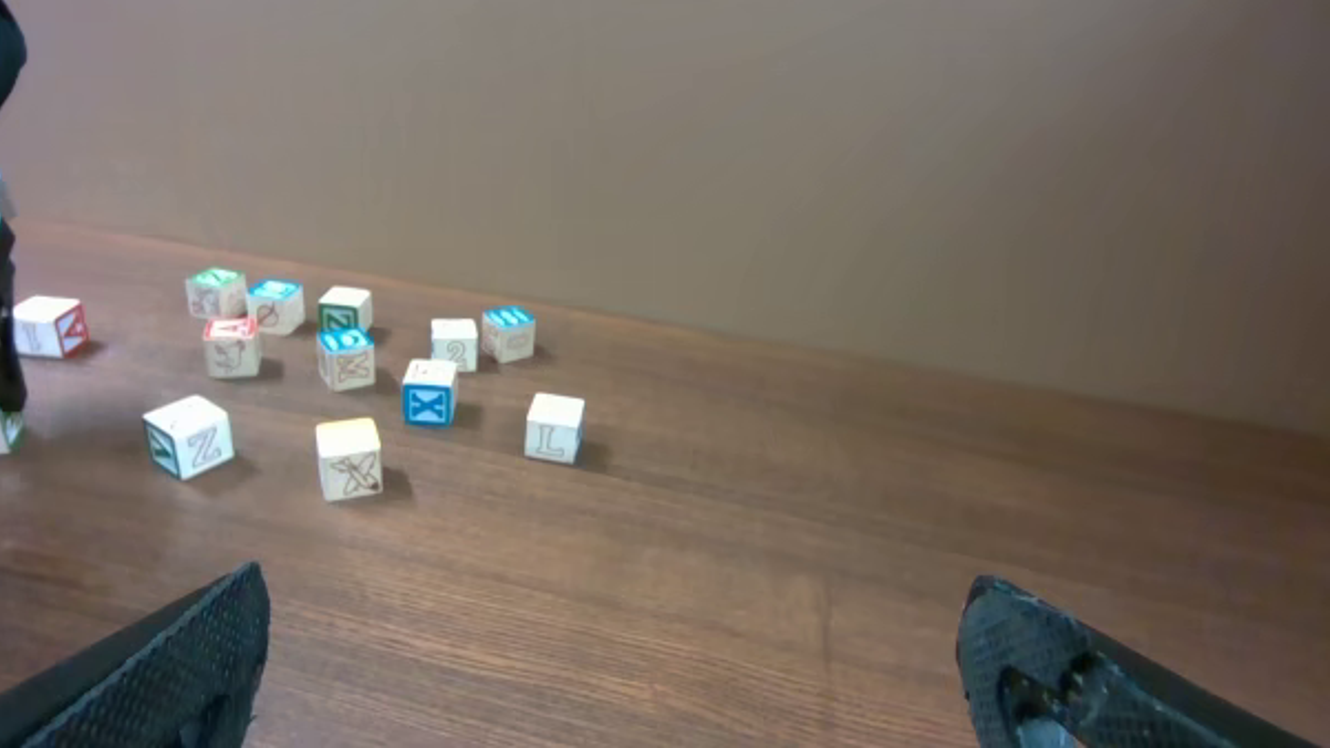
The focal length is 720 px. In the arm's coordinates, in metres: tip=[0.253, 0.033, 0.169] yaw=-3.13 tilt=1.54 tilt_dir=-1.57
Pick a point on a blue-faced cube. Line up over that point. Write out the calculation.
Blue-faced cube: pixel (428, 386)
Going straight down, the gripper lands: below the image
Offset right in the image ≈ -0.096 m
Offset up in the image ≈ 0.315 m
Image right, in the arm's axes = (cos(yaw), sin(yaw)) = (cos(-3.13), sin(-3.13)) = (-1.000, -0.012)
Image up, in the arm's axes = (-sin(yaw), cos(yaw)) = (0.012, -1.000)
Move = offset right * image right + offset up * image up = -0.096 * (-1.000, -0.012) + 0.315 * (0.012, -1.000) = (0.100, -0.314) m
Goal = tip + move = (0.253, 0.033) + (0.100, -0.314) = (0.353, -0.281) m
Length of the move = sqrt(0.100^2 + (-0.314)^2) = 0.330 m
Lined up to begin with (within 0.02 m)? 0.330 >= 0.02, so no
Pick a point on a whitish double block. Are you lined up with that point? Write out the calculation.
Whitish double block: pixel (186, 426)
Going straight down, the gripper lands: below the image
Offset right in the image ≈ -0.205 m
Offset up in the image ≈ 0.244 m
Image right, in the arm's axes = (cos(yaw), sin(yaw)) = (cos(-3.13), sin(-3.13)) = (-1.000, -0.012)
Image up, in the arm's axes = (-sin(yaw), cos(yaw)) = (0.012, -1.000)
Move = offset right * image right + offset up * image up = -0.205 * (-1.000, -0.012) + 0.244 * (0.012, -1.000) = (0.208, -0.242) m
Goal = tip + move = (0.253, 0.033) + (0.208, -0.242) = (0.461, -0.209) m
Length of the move = sqrt(0.208^2 + (-0.242)^2) = 0.319 m
Lined up (within 0.02 m)? 0.319 >= 0.02, so no
